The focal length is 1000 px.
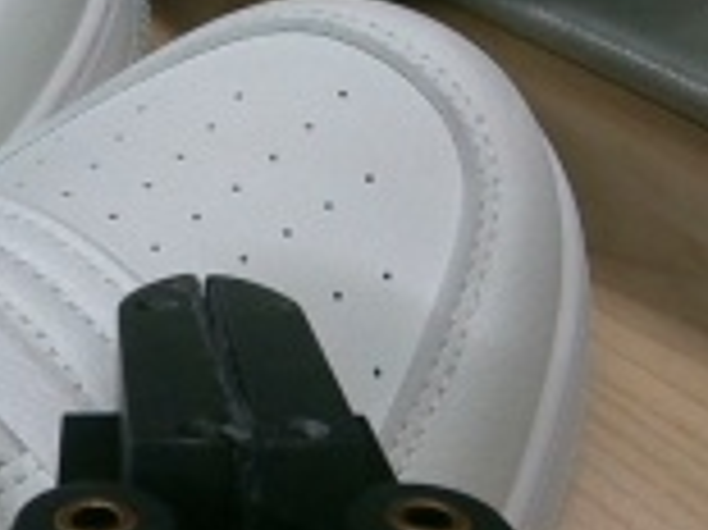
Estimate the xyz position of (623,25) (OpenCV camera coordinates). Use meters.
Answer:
(0.050, -0.047, 0.213)

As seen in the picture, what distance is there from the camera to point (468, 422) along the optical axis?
11.8 cm

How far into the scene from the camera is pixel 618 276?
19.1 centimetres

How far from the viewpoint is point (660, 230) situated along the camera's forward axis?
19.6 cm

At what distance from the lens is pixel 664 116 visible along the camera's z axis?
209mm

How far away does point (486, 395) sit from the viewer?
121 millimetres

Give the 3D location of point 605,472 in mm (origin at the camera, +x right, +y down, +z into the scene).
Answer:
(39, 34, 172)

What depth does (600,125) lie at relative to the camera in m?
0.209

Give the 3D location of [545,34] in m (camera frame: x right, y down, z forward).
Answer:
(0.037, -0.046, 0.216)

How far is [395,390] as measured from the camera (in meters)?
0.114

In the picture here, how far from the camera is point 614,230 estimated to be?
19.6cm

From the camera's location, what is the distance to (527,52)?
0.723 feet
